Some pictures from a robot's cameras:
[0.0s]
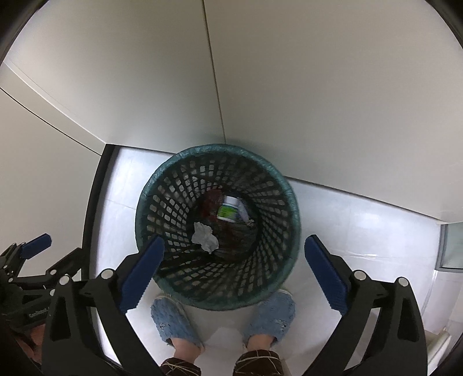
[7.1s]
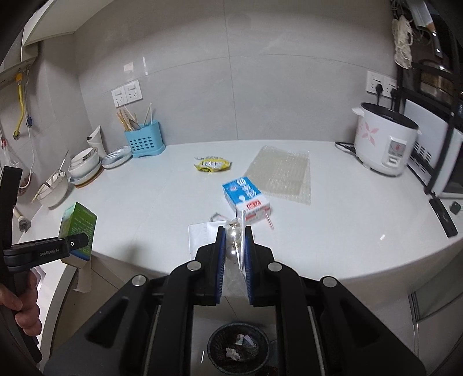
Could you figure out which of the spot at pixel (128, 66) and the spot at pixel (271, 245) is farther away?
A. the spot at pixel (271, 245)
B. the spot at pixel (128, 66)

B.

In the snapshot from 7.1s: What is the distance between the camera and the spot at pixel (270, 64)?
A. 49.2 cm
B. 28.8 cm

A.

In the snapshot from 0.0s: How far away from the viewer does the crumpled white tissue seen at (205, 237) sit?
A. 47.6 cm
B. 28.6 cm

A.

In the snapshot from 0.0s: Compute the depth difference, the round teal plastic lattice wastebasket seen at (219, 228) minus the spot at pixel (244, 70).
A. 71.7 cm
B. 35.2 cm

B.

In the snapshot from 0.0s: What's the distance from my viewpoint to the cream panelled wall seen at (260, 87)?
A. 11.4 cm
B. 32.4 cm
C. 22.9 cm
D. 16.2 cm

D.

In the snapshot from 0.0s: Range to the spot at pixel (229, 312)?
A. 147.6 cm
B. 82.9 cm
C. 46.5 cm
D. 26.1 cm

C.

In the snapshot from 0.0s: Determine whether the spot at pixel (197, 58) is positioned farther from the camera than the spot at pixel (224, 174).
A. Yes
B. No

B.

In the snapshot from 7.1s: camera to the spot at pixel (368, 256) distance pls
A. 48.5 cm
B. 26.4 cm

B.

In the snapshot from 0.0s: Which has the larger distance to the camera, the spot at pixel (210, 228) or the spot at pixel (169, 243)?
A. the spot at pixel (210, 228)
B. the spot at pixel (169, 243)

A.

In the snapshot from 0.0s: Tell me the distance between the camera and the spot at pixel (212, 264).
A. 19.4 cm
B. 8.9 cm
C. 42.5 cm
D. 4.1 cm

C.

